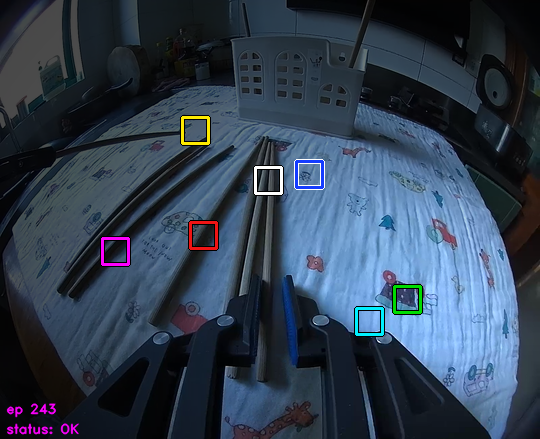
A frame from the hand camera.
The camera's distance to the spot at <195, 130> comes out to 28.2 cm.
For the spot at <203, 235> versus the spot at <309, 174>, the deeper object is the spot at <309, 174>.
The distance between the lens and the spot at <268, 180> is 19.0 cm.
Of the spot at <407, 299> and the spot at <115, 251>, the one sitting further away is the spot at <115, 251>.
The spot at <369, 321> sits 11.1 cm from the camera.
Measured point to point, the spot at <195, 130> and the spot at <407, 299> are 33.7 cm apart.
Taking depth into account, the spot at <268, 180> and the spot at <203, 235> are 8.0 cm apart.
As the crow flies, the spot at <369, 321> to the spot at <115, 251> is 20.1 cm.
